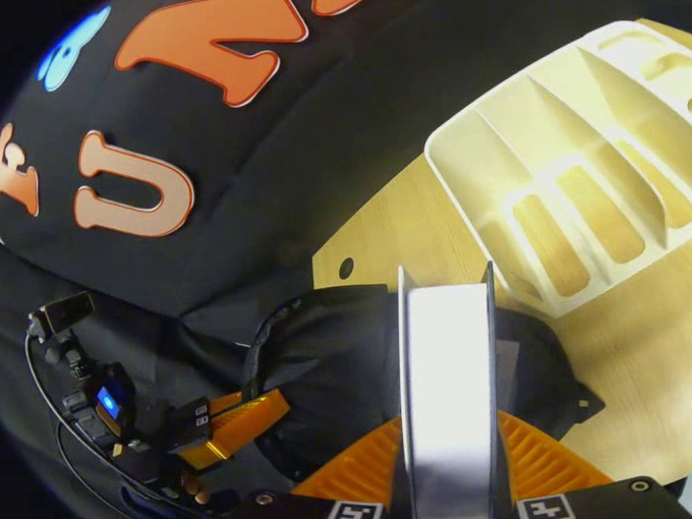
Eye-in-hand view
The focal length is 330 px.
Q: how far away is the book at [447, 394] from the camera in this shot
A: ~11.3 cm
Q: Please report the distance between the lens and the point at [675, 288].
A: ~21.2 cm
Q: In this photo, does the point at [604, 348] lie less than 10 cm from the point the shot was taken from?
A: no
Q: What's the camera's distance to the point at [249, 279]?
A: ~98.2 cm
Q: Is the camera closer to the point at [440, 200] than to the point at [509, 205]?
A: no
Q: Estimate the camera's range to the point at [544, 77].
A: ~27.0 cm
